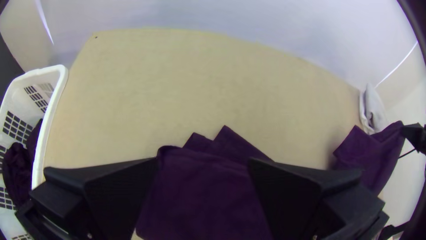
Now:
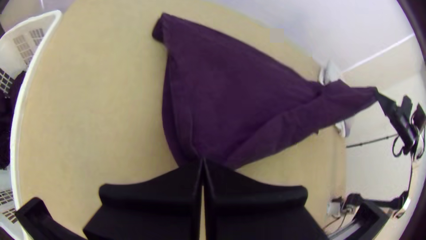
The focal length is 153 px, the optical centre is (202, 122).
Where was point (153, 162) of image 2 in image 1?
out of view
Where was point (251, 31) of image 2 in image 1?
[295, 72]
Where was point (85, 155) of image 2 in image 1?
out of view
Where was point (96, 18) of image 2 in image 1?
[106, 78]
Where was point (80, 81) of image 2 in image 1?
hidden
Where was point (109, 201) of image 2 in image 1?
on the gripper
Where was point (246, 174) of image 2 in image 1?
out of view
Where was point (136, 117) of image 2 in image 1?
hidden
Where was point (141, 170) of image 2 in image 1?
out of view
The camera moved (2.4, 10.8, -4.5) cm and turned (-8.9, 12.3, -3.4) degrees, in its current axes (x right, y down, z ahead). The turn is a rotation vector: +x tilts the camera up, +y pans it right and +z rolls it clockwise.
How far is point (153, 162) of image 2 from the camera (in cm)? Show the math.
Match in image 1: out of view, so can't triangulate
Estimated depth ≈ 21.4 cm
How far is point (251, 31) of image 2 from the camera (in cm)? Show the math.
Match in image 1: (295, 72)
Lens distortion: too large to triangulate
Estimated depth ≈ 38.9 cm
